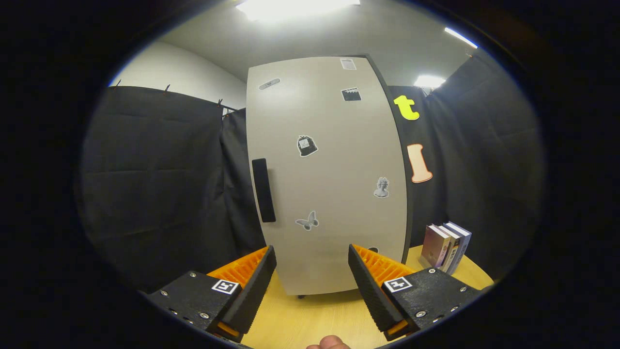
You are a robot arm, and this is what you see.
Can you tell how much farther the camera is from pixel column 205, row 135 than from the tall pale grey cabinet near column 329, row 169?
62.2 cm
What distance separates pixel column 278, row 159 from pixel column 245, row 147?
89.6 cm
